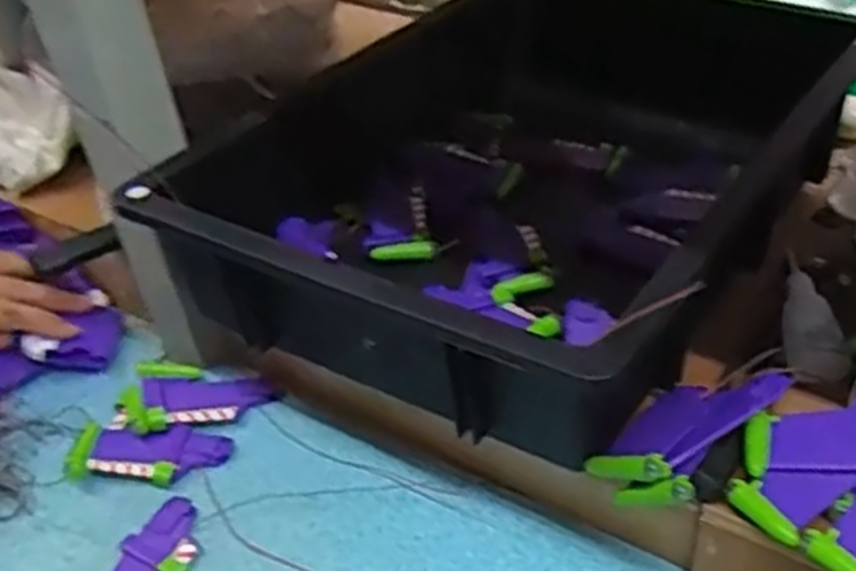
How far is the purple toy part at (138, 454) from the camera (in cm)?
56.6
